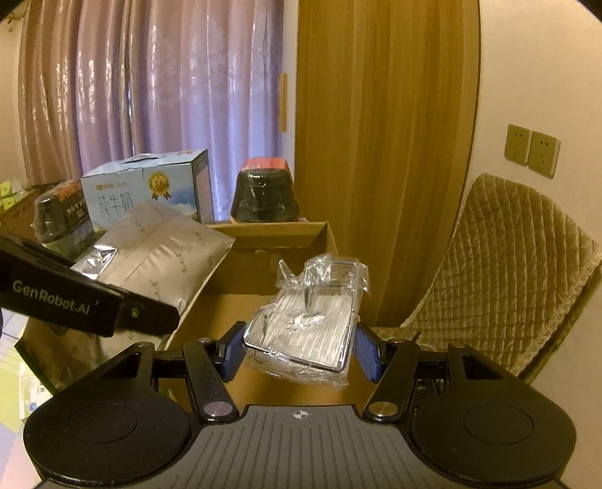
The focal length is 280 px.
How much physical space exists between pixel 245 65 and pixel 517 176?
1.250 meters

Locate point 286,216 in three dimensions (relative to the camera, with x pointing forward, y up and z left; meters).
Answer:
(0.486, 0.075, 0.022)

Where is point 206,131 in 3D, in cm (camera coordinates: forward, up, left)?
(128.1, 65.4, 47.2)

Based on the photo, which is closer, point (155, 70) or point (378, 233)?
point (378, 233)

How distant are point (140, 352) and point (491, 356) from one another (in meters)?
0.660

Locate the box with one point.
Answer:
(282,236)

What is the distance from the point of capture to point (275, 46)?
1082 millimetres

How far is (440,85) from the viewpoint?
0.557m

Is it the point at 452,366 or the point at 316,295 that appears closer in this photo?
the point at 452,366

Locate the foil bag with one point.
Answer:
(162, 256)

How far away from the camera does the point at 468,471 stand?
3.3 cm

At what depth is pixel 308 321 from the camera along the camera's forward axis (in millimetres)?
134

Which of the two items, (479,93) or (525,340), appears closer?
(525,340)

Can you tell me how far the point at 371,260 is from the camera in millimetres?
824

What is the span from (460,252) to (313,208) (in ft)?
1.338

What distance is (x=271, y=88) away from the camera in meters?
1.199

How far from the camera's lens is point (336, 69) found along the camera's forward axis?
53.4 centimetres

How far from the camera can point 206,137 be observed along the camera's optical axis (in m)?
1.300

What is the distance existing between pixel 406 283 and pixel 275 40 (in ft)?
4.116
